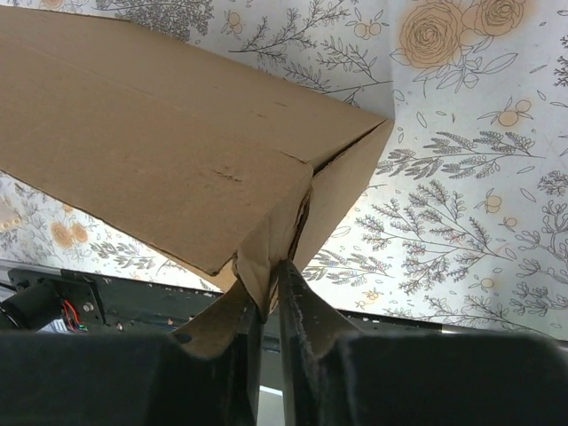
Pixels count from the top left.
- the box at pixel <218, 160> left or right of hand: left
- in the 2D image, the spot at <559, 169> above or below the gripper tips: above
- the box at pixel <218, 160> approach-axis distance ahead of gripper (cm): 1.5
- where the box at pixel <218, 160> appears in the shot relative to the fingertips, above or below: above
